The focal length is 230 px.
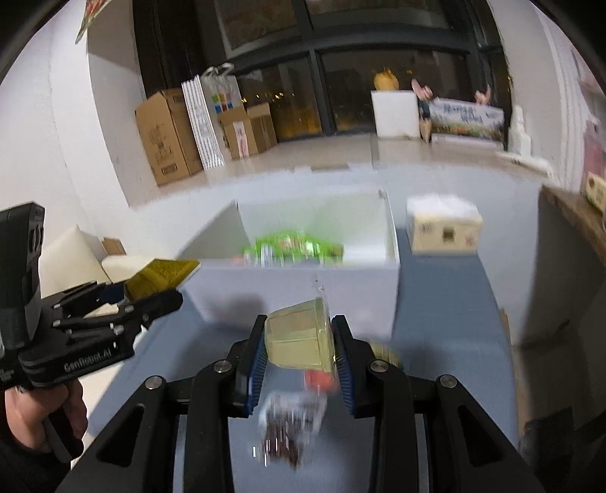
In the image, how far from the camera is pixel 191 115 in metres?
0.711

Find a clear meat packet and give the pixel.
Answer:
(290, 421)

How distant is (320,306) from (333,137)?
0.937 metres

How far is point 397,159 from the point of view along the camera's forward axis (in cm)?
46.5

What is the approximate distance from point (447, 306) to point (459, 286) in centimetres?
5.1

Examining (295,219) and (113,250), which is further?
(113,250)

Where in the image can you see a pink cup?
(320,379)

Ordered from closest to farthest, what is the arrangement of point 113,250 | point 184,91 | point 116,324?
point 116,324
point 184,91
point 113,250

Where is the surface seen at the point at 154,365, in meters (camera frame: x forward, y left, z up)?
(0.288, 0.225, -0.160)

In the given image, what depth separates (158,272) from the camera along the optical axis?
0.555ft

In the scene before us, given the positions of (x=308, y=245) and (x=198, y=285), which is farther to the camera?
(x=308, y=245)

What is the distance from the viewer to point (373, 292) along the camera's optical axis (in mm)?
225

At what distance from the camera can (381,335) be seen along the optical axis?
26.6 centimetres

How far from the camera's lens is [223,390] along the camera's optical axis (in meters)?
0.066

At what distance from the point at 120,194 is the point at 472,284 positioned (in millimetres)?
1137

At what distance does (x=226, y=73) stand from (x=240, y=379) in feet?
3.691

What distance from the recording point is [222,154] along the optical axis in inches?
31.77

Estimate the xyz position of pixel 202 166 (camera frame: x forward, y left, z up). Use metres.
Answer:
(0.851, 0.396, 0.397)

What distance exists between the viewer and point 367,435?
176mm
